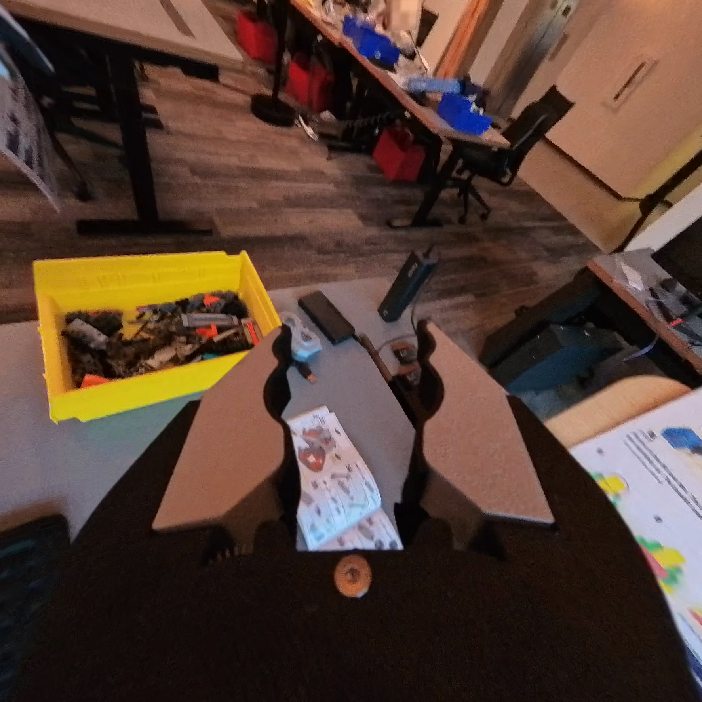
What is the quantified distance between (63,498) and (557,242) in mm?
4222

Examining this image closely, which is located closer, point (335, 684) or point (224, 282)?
point (335, 684)

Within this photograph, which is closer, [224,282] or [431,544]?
[431,544]

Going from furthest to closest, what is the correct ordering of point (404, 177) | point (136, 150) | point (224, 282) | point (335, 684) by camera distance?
point (404, 177)
point (136, 150)
point (224, 282)
point (335, 684)

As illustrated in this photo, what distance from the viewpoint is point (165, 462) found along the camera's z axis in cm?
7.4

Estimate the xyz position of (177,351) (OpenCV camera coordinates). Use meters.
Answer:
(-0.277, -0.001, 0.519)

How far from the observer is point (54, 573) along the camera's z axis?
13.16 inches

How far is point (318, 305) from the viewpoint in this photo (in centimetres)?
67.4

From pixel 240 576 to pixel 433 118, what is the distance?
2.348 metres

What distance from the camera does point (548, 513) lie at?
6.2cm

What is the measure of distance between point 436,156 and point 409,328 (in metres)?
2.732

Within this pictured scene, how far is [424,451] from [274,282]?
5.638 ft

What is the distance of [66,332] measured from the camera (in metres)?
0.461

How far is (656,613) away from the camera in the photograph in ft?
0.157

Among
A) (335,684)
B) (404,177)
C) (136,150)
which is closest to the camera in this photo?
(335,684)

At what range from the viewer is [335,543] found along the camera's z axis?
1.458ft

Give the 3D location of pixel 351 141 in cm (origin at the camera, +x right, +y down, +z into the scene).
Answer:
(1.9, -194.1, 294.4)

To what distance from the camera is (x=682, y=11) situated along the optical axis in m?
4.493

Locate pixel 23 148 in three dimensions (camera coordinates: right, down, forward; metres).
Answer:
(-0.999, -0.625, 1.007)

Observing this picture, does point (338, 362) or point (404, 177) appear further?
point (404, 177)

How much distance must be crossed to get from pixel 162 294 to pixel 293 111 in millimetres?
3023

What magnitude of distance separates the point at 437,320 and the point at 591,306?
772mm

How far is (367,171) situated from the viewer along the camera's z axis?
2.820m
